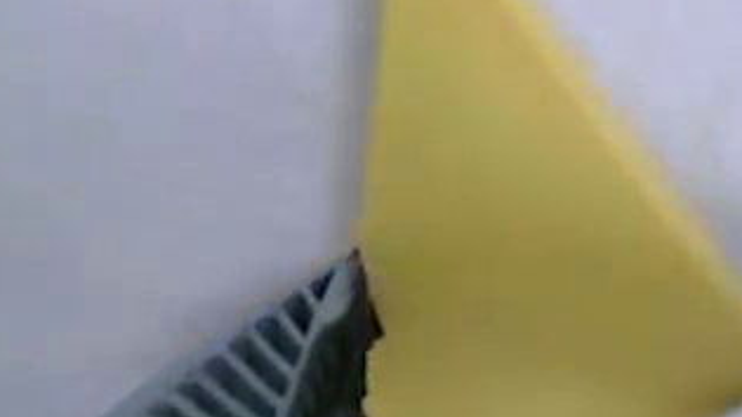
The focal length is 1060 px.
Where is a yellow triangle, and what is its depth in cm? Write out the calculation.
Pixel: (568, 323)
Edges: (361, 238), (734, 275)
Span in the image = sqrt((734 - 361)^2 + (275 - 238)^2) = 375 px
Physical span: about 4.2 cm
Depth = focal length * physical span / span in the image = 1060 * 4.2 / 375 = 11.9 cm
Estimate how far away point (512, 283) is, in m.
0.120
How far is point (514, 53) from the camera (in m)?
0.114
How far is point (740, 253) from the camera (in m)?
0.121
